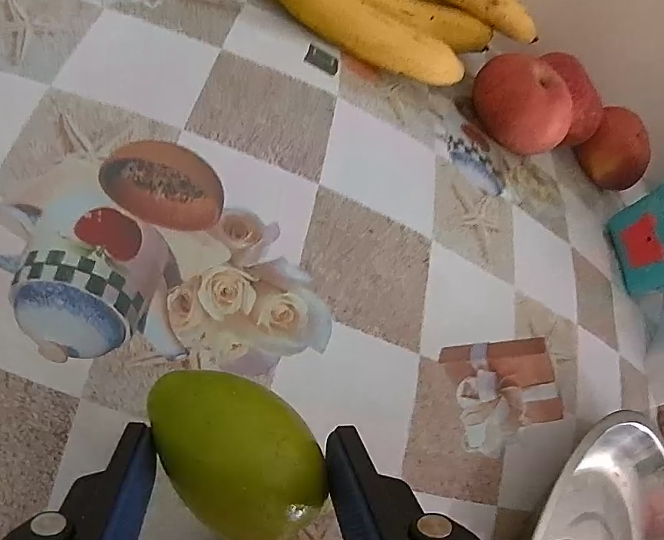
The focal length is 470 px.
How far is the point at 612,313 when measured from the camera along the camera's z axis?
323 millimetres

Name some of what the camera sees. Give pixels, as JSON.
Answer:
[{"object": "teal box", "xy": [662, 246]}]

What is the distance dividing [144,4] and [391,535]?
0.26m

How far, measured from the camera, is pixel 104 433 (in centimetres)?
13.7

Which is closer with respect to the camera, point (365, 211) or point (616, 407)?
point (365, 211)

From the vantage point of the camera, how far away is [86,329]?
147mm

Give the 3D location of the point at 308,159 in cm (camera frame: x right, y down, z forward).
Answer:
(-1.0, -5.2, 22.1)

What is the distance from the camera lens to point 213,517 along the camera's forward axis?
102 millimetres

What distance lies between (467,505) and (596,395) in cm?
14.2

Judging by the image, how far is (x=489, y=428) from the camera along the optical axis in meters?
0.22

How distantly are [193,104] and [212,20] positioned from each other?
6.9 cm

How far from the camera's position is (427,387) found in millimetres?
208

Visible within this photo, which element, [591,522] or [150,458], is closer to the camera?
[150,458]

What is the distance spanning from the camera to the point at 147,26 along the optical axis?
0.681 feet

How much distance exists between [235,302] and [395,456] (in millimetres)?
94

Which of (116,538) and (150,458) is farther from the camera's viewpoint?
(150,458)

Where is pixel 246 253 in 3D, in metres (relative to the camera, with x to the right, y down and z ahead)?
(-0.034, -0.007, 0.188)

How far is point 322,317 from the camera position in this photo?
0.638ft
